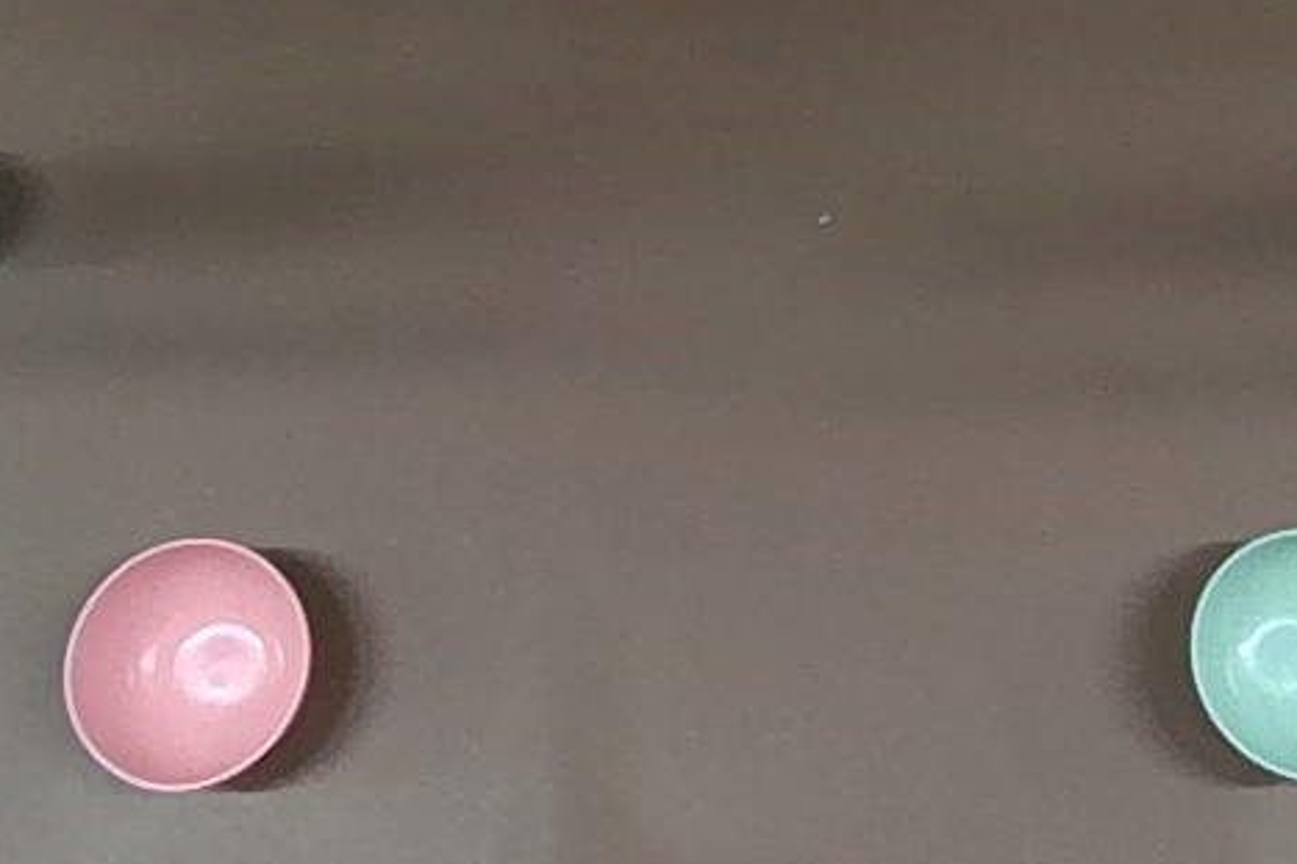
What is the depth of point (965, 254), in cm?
110.9
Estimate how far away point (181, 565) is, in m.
1.038
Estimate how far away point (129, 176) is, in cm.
114.6
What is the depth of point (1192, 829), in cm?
99.7
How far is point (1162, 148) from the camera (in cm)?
113.5
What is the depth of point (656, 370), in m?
1.095
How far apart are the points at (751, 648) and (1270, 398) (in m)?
0.340
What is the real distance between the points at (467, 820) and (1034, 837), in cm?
31.5
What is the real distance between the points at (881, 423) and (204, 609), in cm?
40.7
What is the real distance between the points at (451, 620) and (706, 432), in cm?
18.3
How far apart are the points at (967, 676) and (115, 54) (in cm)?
67.2
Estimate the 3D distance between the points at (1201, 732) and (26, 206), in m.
0.781
